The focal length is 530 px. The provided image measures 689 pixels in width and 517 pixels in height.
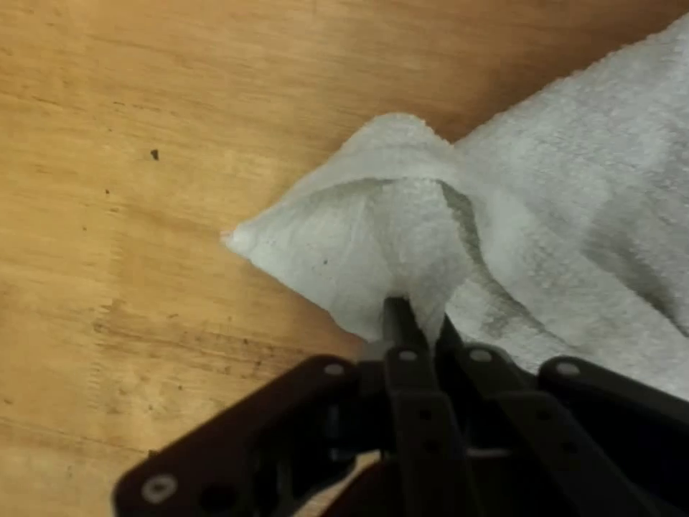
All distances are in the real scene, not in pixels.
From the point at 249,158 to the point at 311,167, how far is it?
2.7 centimetres

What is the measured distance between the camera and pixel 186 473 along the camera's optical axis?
0.285 ft

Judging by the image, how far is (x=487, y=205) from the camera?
0.183m

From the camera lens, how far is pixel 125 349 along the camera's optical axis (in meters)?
0.240

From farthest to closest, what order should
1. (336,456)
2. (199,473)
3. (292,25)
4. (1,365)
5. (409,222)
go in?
(1,365) → (292,25) → (409,222) → (336,456) → (199,473)

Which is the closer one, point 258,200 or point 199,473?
point 199,473

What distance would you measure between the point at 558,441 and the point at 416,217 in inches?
3.67

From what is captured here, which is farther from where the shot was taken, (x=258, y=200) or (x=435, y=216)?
(x=258, y=200)

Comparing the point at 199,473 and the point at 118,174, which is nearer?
the point at 199,473

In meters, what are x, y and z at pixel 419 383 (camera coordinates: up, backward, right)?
(-0.027, -0.115, 0.016)

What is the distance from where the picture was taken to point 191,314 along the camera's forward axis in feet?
0.772

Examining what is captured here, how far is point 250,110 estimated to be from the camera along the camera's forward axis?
217 millimetres

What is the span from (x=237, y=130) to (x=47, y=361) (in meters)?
0.144

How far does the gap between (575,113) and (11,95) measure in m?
0.229

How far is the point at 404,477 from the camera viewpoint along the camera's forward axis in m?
0.080

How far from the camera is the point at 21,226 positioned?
232 millimetres

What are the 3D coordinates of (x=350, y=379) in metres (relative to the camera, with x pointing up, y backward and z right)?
(-0.028, -0.122, 0.001)

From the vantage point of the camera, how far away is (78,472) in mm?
255

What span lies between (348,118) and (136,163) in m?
0.093

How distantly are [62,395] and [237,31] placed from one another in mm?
186

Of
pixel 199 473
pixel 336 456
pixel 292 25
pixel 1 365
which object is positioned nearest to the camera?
pixel 199 473

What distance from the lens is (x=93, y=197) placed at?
0.747ft

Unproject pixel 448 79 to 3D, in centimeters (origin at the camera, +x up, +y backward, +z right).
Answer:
(7.0, -21.0, 4.1)
